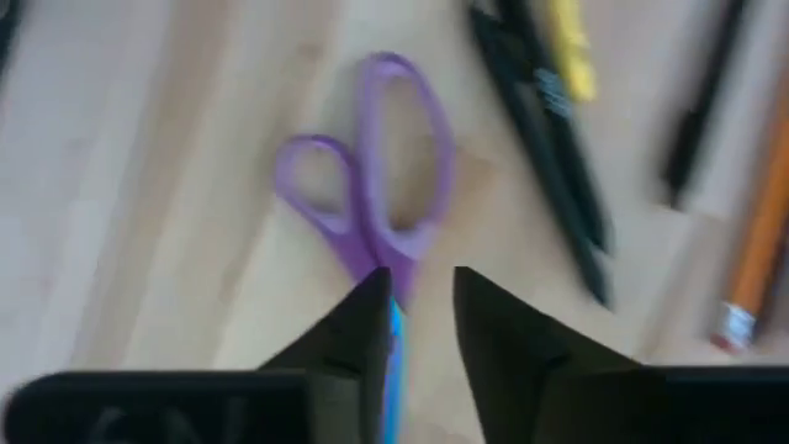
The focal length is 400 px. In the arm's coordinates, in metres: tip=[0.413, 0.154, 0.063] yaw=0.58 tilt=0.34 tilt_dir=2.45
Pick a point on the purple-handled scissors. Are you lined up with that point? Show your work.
Purple-handled scissors: at (371, 247)
Where the gripper would land: (433, 258)
Gap right in the image ≈ -0.026 m
Gap up in the image ≈ 0.005 m
Image right, in the arm's axes = (cos(yaw), sin(yaw)) = (cos(0.58), sin(0.58)) = (0.836, 0.548)
Image up, in the arm's axes = (-sin(yaw), cos(yaw)) = (-0.548, 0.836)
Move = gap right · image right + gap up · image up = -0.026 · (0.836, 0.548) + 0.005 · (-0.548, 0.836) = (-0.024, -0.010) m
New position = tip + move = (0.413, 0.154) + (-0.024, -0.010) = (0.389, 0.144) m
Length of the move = √((-0.024)² + (-0.010)²) = 0.026 m
Lined up (within 0.02 m)? 0.026 ≥ 0.02, so no
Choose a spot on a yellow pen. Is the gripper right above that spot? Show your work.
Yellow pen: at (571, 42)
Where the gripper would land: (433, 258)
Gap right in the image ≈ 0.056 m
Gap up in the image ≈ 0.090 m
Image right, in the arm's axes = (cos(yaw), sin(yaw)) = (cos(0.58), sin(0.58)) = (0.836, 0.548)
Image up, in the arm's axes = (-sin(yaw), cos(yaw)) = (-0.548, 0.836)
Move = gap right · image right + gap up · image up = 0.056 · (0.836, 0.548) + 0.090 · (-0.548, 0.836) = (-0.003, 0.106) m
New position = tip + move = (0.413, 0.154) + (-0.003, 0.106) = (0.410, 0.260) m
Length of the move = √((-0.003)² + 0.106²) = 0.106 m
Lined up (within 0.02 m)? 0.106 ≥ 0.02, so no
